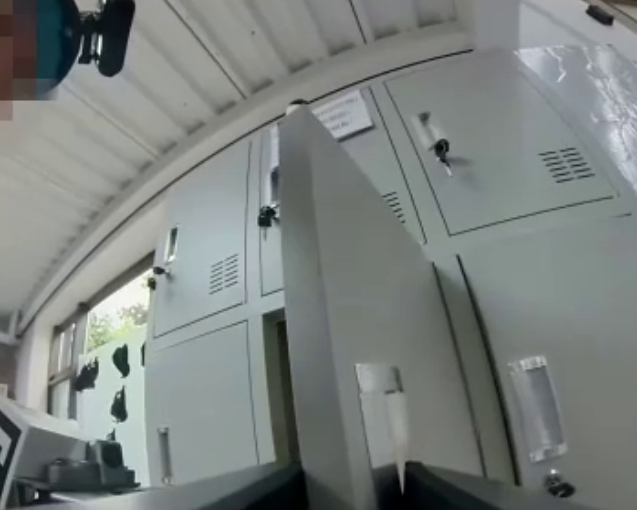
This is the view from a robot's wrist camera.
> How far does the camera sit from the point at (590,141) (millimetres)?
314 millimetres.
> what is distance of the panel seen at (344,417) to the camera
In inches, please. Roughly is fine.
3 inches.
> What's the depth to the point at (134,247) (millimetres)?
2047 millimetres.
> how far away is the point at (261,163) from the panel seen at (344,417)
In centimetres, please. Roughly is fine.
60 centimetres.
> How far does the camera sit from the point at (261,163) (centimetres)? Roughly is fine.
61 centimetres.
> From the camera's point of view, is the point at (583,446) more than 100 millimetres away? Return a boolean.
True
